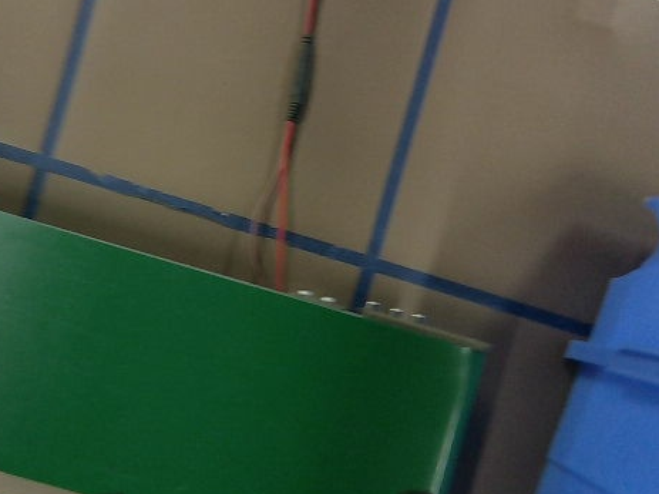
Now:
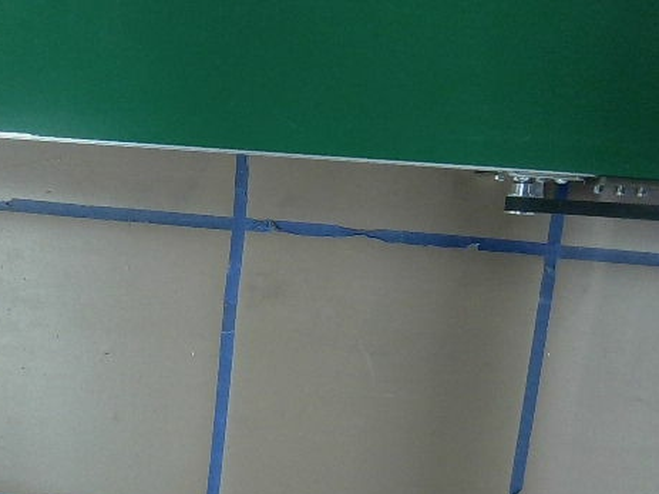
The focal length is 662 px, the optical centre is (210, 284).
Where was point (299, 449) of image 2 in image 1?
out of view
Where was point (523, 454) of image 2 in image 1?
out of view
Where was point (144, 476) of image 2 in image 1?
out of view
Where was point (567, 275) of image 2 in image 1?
out of view
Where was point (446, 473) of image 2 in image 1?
out of view
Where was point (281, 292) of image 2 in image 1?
out of view
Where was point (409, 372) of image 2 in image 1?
out of view
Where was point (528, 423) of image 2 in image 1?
out of view
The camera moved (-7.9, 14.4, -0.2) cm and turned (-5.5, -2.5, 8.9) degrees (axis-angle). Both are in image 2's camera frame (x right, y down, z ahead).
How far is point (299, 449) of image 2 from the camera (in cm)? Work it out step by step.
In image 1: out of view, so can't triangulate
Estimated depth ≈ 52.4 cm
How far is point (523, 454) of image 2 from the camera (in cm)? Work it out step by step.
In image 1: out of view, so can't triangulate
Estimated depth ≈ 51.9 cm
